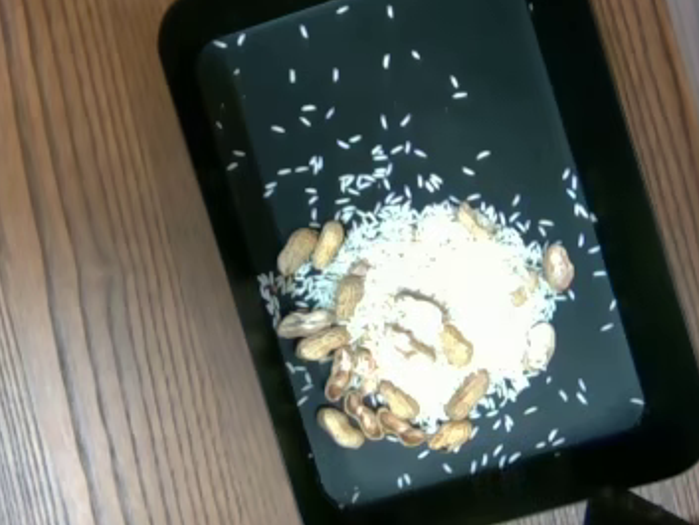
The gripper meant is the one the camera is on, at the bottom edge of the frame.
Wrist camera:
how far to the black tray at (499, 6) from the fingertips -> The distance from the fingertips to the black tray is 11.8 inches.
